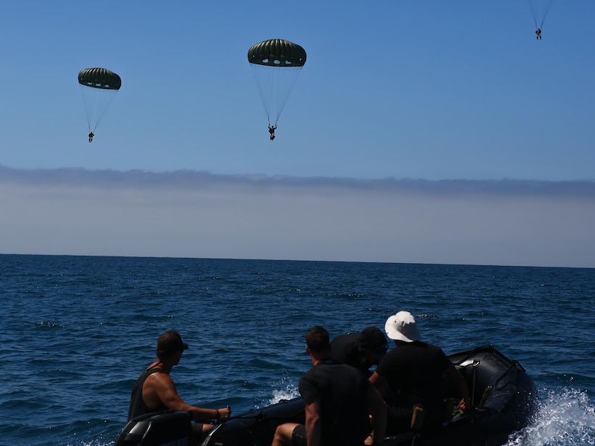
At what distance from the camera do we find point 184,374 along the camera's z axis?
15.9 meters

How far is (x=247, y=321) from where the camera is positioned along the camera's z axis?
2736 cm

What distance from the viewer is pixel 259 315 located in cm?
2988

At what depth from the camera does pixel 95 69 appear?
32502mm

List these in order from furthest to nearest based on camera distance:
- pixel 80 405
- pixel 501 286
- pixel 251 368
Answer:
pixel 501 286 → pixel 251 368 → pixel 80 405

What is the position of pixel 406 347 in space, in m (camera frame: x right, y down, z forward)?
(1.08, 1.24, 7.03)

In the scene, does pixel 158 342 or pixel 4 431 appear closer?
pixel 158 342

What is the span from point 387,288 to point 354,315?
88.4ft

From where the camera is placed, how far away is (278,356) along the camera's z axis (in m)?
18.4

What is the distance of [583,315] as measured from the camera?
1327 inches

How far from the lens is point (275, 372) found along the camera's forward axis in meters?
16.3

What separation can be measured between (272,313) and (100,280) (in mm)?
37884

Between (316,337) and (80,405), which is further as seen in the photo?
(80,405)

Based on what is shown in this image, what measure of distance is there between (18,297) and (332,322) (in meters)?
22.2

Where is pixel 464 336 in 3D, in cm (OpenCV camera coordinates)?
(554, 375, 2338)

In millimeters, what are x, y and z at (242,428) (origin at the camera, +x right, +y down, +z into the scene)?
(-593, 2213, 7649)

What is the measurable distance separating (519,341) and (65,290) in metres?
35.7

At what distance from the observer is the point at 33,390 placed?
1442 cm

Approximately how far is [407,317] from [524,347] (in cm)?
1544

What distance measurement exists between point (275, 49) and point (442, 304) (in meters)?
19.1

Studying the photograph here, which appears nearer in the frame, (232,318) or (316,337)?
(316,337)

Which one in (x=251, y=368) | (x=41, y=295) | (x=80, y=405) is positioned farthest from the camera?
(x=41, y=295)

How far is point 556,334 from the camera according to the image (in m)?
25.0
